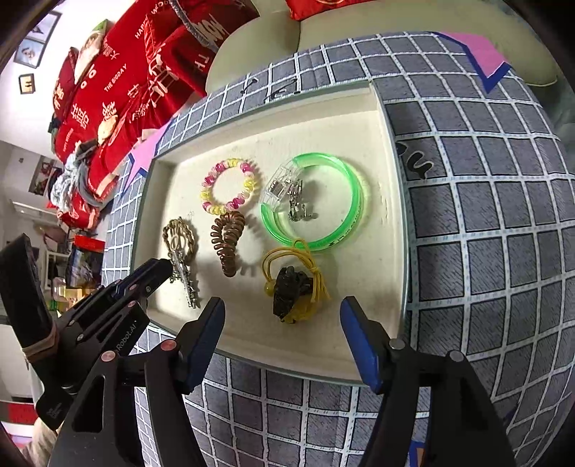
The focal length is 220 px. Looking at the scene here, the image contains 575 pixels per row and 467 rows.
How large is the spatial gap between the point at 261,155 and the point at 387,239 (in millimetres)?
140

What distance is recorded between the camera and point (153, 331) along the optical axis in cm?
25.0

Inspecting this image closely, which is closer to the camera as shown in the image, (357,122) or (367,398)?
(367,398)

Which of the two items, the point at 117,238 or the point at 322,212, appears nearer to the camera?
the point at 322,212

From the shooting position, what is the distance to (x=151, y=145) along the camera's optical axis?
35.9 cm

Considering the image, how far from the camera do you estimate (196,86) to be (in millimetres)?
566

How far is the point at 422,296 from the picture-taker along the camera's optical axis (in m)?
0.124

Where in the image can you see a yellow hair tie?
(287,253)

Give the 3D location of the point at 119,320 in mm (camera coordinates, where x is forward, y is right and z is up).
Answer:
(108, -104, -48)

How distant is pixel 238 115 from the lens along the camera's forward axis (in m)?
0.187

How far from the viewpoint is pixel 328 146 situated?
0.173 metres

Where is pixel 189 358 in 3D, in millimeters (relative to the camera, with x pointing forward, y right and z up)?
(70, -34, -42)

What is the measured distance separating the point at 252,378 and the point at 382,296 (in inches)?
5.20

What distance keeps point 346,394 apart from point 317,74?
0.311 meters

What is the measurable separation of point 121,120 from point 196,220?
1376 millimetres

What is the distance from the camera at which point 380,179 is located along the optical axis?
0.149 metres

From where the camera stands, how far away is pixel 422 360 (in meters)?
0.066

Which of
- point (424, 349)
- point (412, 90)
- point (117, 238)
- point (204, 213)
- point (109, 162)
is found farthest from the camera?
point (109, 162)
